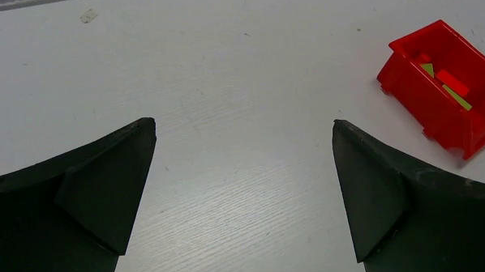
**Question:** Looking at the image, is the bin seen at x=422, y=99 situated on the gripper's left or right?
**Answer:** For the bin seen at x=422, y=99, it's right.

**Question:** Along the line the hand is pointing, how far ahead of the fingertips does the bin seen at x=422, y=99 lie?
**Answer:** Around 192 mm to go.

